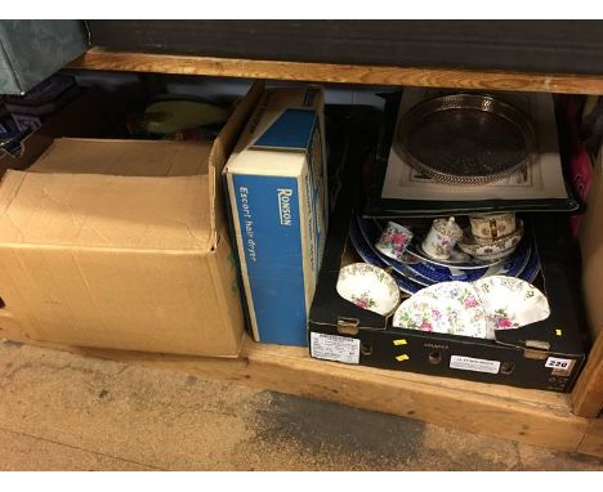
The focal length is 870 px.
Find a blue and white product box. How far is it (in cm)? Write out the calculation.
Location: (280, 210)
Edges: (275, 341), (285, 89)
Size in the image = sqrt((285 - 275)**2 + (341 - 89)**2) = 252 px
Real size ~ 37.8 cm
Distance from the camera = focal length * real size / size in the image = 870 * 37.8 / 252 = 130.5 cm
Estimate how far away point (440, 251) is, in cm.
142.5
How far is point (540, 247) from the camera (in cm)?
141.2
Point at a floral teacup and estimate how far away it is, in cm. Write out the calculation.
Location: (369, 287)
Edges: (339, 272), (398, 303)
Size in the image = sqrt((398 - 339)**2 + (303 - 272)**2) = 67 px
Real size ~ 10.9 cm
Distance from the camera = focal length * real size / size in the image = 870 * 10.9 / 67 = 141.5 cm
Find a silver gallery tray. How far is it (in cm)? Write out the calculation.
Location: (465, 138)
Edges: (394, 138), (535, 142)
Size in the image = sqrt((535 - 394)**2 + (142 - 138)**2) = 141 px
Real size ~ 24.0 cm
Distance from the camera = focal length * real size / size in the image = 870 * 24.0 / 141 = 148.1 cm
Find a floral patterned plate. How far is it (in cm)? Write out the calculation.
Location: (443, 311)
Edges: (396, 311), (485, 313)
Size in the image = sqrt((485 - 396)**2 + (313 - 311)**2) = 89 px
Real size ~ 14.0 cm
Distance from the camera = focal length * real size / size in the image = 870 * 14.0 / 89 = 136.9 cm
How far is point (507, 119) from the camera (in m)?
1.499
